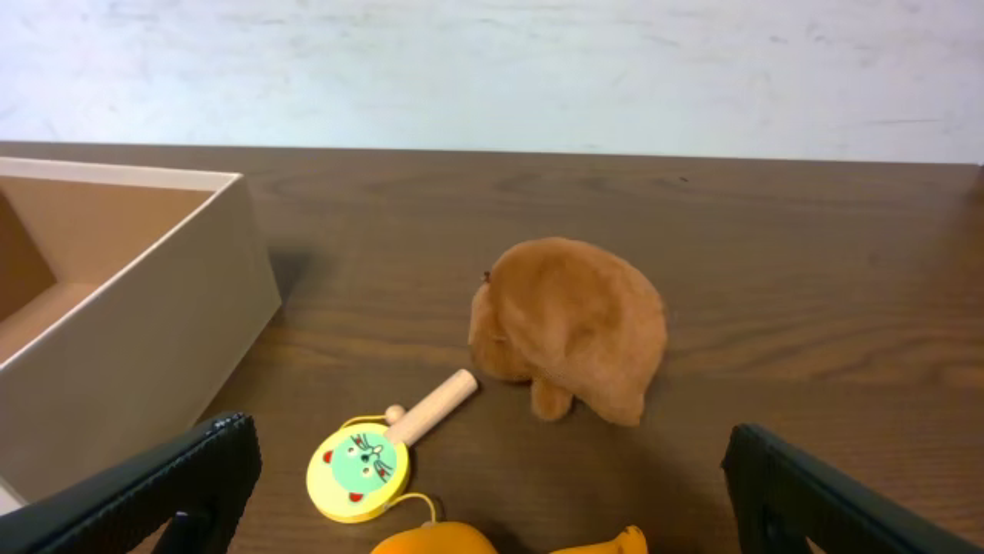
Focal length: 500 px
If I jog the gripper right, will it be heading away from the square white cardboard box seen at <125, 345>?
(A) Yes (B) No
A
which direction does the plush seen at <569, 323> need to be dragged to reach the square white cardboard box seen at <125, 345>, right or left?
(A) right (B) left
B
